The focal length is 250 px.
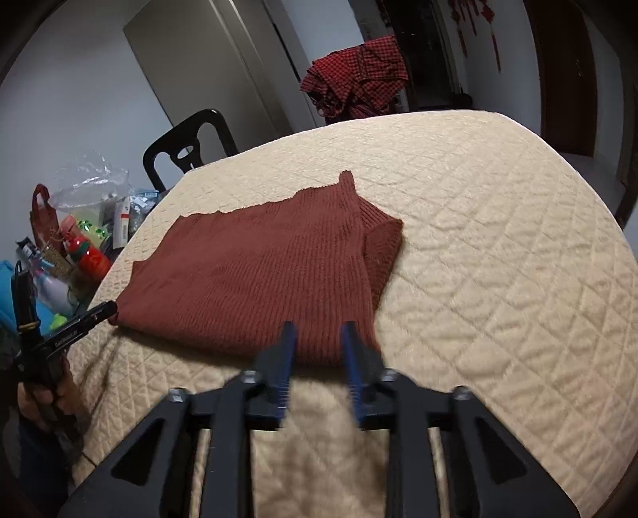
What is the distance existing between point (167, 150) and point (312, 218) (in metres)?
0.87

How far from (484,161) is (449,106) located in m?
3.32

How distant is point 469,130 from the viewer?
30.2 cm

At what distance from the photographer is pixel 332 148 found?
0.39m

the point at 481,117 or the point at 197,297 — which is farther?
the point at 481,117

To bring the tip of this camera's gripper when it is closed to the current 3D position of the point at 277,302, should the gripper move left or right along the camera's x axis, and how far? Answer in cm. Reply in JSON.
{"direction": "left", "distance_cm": 2.9}

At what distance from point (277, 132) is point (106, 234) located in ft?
2.77

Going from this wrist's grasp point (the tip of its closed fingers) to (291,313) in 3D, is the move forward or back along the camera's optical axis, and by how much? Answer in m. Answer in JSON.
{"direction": "forward", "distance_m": 0.031}

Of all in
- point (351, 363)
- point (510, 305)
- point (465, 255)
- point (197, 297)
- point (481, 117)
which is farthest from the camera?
point (481, 117)

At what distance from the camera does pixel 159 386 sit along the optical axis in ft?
0.58

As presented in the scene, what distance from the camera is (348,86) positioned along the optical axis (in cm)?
80.8

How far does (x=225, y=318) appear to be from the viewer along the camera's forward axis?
0.17 metres

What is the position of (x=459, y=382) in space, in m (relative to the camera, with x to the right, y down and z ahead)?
(0.082, 0.066, 0.111)

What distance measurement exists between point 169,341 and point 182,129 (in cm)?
83.7

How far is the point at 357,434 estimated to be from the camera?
0.11 m

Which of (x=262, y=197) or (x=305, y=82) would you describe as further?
(x=305, y=82)

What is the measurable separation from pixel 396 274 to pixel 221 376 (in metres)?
0.16

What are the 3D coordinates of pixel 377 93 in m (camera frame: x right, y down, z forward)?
(0.252, -0.721, 0.804)

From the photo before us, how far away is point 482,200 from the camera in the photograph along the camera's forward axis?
0.20m

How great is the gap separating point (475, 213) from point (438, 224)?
0.04 meters

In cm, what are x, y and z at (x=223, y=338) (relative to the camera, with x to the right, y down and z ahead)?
(-6.8, 5.2, 16.5)

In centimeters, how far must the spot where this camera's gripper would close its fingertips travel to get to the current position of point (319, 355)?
1.9

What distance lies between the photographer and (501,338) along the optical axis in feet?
0.38

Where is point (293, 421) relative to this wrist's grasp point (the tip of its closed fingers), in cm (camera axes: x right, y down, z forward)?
(-1.6, 5.9, 0.1)

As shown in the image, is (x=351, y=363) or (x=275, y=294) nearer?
(x=351, y=363)

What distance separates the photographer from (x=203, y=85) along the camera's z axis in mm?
842

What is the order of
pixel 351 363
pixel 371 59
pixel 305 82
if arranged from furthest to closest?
pixel 305 82, pixel 371 59, pixel 351 363
